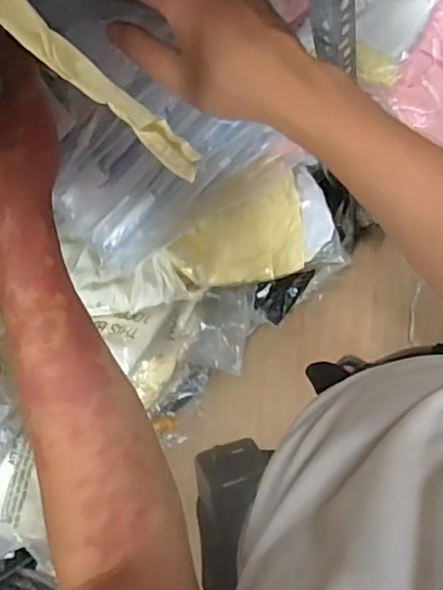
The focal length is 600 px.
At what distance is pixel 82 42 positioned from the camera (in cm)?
45.5

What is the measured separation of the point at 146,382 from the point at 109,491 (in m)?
0.359

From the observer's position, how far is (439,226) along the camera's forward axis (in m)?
0.354

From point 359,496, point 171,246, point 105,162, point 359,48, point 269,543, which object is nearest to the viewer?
point 359,496

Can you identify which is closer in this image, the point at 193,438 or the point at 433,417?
the point at 433,417

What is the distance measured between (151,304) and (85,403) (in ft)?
0.878

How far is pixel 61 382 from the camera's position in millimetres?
383

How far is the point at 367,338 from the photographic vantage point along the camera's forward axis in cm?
138.8

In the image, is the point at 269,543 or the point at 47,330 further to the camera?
the point at 47,330

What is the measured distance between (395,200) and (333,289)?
104.0 cm

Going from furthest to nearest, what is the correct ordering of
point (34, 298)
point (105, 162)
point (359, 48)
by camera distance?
point (359, 48) → point (105, 162) → point (34, 298)

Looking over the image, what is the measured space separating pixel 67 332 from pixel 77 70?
182 millimetres

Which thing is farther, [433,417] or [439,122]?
[439,122]

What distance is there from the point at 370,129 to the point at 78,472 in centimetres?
27.8

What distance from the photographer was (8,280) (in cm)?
38.0

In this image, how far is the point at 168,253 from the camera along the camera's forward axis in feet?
2.183

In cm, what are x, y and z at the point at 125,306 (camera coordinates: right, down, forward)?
(-10.1, 1.3, 64.7)

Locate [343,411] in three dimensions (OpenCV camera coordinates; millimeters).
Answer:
(80, 77, 382)

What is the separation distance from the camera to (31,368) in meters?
0.384

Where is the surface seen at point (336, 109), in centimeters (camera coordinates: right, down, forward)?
(7.0, -11.1, 35.6)

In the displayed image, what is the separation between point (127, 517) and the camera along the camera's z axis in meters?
0.384

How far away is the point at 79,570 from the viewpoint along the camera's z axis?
0.372 meters

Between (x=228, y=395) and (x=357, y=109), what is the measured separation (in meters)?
1.130
